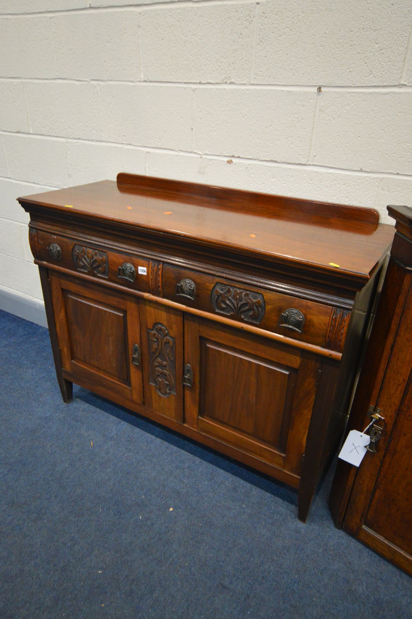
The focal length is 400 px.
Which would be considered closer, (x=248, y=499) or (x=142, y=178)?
(x=248, y=499)

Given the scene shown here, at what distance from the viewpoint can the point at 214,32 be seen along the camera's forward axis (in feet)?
4.32

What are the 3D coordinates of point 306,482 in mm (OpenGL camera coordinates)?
(299, -514, -1191)

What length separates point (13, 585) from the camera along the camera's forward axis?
111 centimetres

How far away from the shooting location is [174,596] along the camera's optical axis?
109 centimetres

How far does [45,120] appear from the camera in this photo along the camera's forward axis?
1855 mm

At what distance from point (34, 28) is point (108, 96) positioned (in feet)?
1.51

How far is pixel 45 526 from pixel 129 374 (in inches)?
21.2

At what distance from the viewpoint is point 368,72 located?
1.14m

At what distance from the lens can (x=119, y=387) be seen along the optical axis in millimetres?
1516

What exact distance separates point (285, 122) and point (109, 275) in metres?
0.76

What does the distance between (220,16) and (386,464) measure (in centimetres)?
145

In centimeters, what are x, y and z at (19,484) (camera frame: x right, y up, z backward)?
(-65, -61, -140)

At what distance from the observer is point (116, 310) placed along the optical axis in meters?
1.37

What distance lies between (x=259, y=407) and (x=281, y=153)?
0.83 meters

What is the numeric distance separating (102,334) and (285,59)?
3.55 ft

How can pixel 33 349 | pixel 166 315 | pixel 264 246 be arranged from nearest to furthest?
pixel 264 246 → pixel 166 315 → pixel 33 349

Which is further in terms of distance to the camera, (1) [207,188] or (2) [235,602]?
(1) [207,188]

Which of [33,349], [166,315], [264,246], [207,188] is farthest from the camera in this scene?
[33,349]

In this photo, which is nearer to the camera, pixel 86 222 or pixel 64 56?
pixel 86 222

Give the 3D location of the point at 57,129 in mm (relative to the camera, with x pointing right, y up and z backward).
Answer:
(-676, 823, -1832)

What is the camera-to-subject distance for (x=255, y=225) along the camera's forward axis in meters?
1.21

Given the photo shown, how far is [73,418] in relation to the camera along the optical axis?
1699 millimetres
